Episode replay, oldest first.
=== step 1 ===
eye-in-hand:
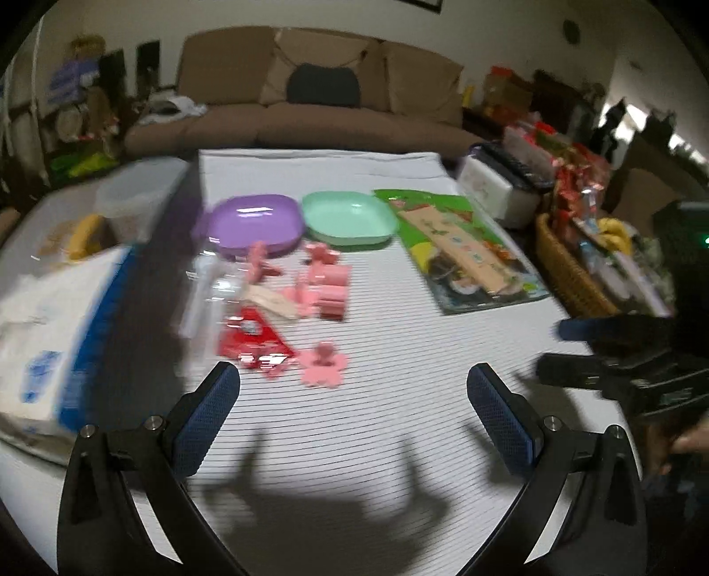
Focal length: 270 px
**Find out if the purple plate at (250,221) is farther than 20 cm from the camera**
yes

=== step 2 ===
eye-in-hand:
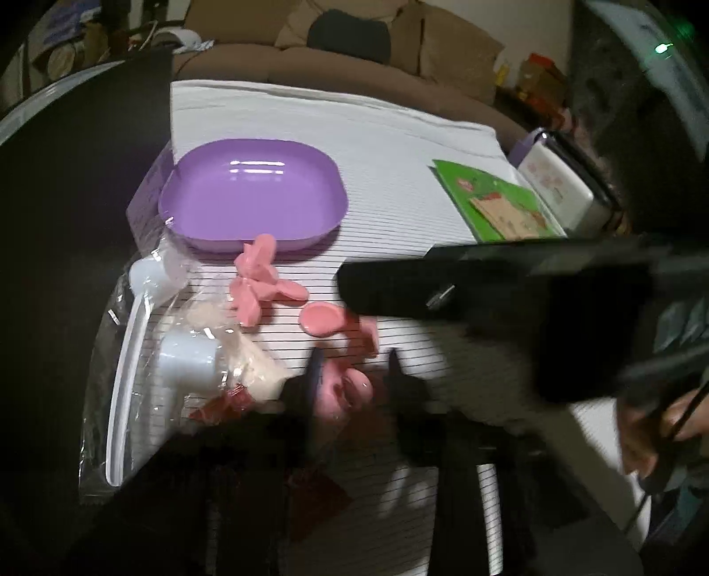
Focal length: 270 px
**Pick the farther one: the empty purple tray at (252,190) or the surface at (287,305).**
My answer is the empty purple tray at (252,190).

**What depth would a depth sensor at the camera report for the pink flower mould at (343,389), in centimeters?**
About 12.1 cm from the camera.

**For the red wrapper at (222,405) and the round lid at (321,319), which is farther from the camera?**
The round lid.

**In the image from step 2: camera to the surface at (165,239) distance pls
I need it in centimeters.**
Around 11.6 cm.

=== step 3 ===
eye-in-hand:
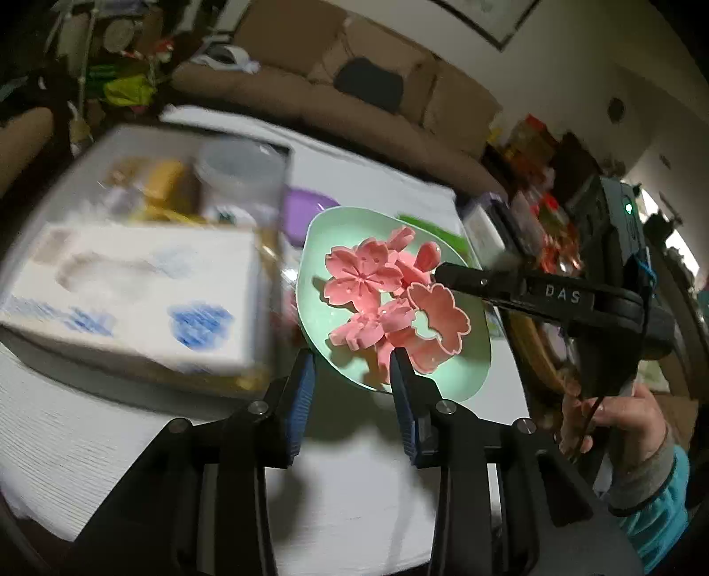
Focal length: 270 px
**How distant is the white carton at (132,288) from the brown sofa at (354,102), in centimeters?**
Close to 129.6 cm.

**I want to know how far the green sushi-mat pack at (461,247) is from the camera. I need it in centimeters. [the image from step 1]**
Approximately 38.0 cm.

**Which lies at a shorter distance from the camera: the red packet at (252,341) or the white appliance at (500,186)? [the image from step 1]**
That's the red packet.

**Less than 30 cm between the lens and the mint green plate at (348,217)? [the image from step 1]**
no

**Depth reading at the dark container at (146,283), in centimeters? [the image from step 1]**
13.2 cm.

